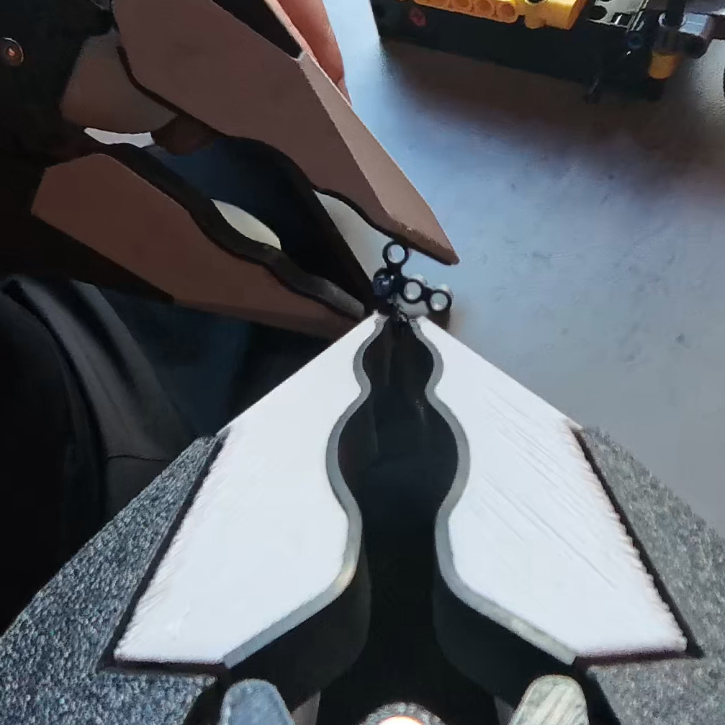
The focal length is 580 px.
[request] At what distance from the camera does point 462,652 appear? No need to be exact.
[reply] Close to 7 cm.
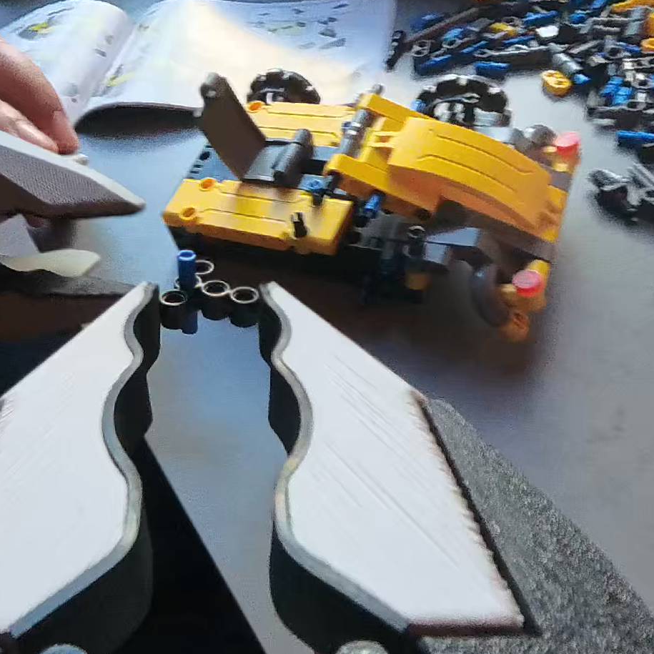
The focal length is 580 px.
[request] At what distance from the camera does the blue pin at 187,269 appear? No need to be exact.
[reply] Close to 14 cm.
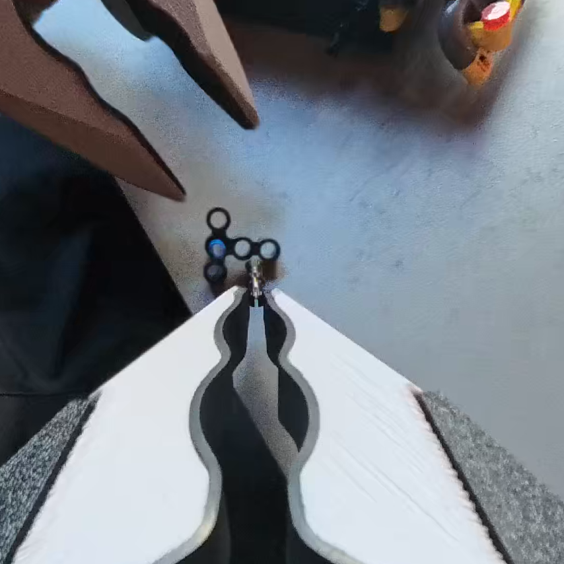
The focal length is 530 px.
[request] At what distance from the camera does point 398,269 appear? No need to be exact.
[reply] Close to 17 cm.
